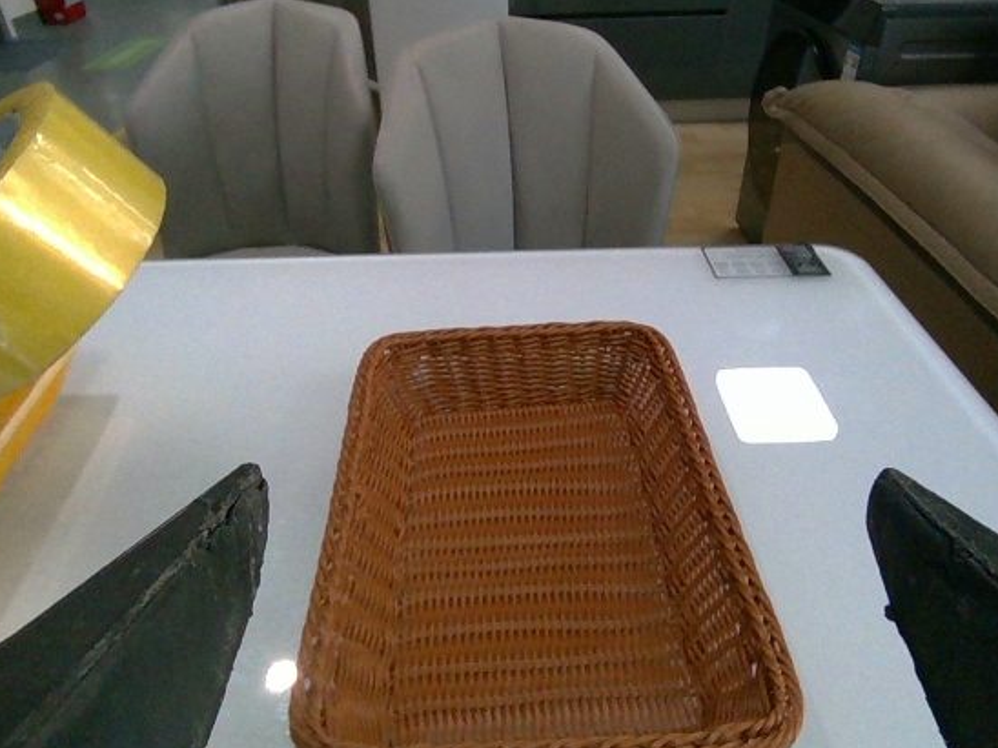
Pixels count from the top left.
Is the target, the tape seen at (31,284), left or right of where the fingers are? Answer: Left
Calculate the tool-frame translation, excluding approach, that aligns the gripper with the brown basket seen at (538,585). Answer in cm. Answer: 1.0 centimetres right; 30.5 centimetres down
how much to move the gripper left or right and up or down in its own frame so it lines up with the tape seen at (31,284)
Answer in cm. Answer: 14.2 centimetres left; 2.1 centimetres down
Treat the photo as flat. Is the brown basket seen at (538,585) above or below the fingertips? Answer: Below
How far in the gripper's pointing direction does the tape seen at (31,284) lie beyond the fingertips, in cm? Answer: 10.4 centimetres
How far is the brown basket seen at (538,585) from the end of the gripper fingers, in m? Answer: 0.389 metres
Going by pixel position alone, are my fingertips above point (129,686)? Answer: Yes
